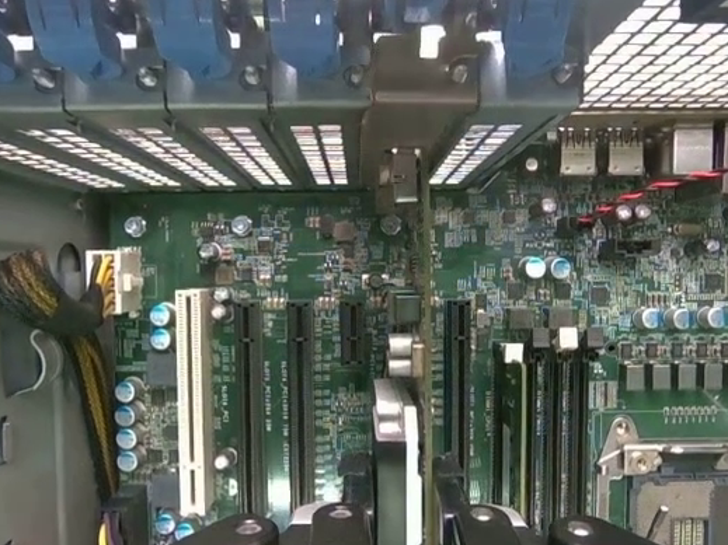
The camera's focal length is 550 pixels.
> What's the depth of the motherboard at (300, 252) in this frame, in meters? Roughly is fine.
0.22 m, roughly.
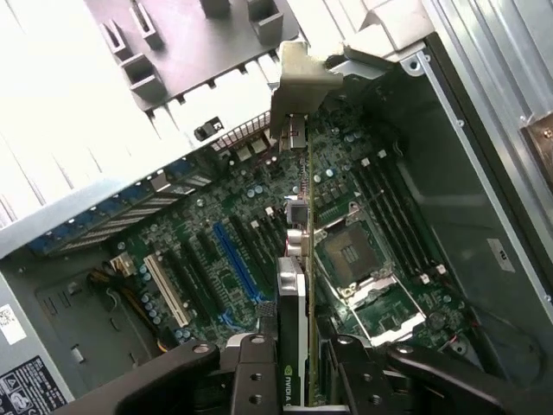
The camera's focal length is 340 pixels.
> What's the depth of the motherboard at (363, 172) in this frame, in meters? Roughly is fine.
0.38 m, roughly.
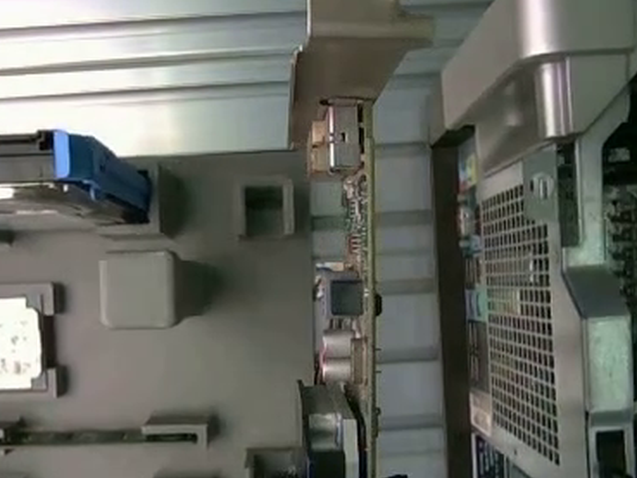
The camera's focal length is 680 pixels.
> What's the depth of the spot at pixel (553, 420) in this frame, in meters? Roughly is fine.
0.26 m, roughly.
